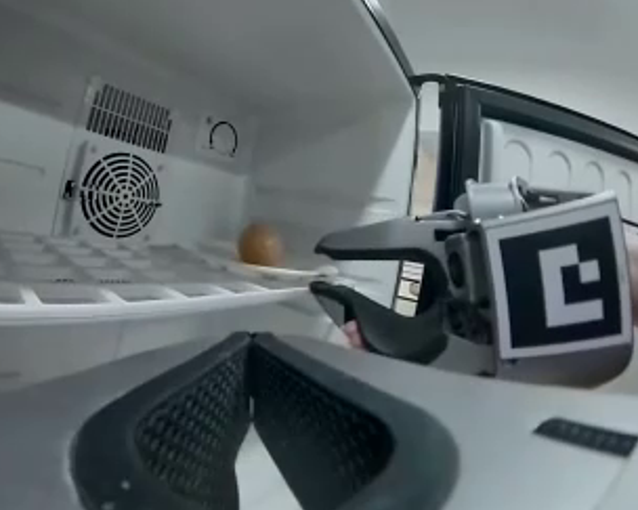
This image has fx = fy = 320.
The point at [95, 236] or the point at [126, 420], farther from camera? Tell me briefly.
The point at [95, 236], by depth.

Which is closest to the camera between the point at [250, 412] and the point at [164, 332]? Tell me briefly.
Going with the point at [250, 412].

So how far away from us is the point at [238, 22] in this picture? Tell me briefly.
Roughly 17.9 cm.

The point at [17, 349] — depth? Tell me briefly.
About 19.5 cm.

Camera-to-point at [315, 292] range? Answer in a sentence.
It's roughly 22.1 cm from the lens.

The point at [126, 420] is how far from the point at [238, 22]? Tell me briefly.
23.5 cm

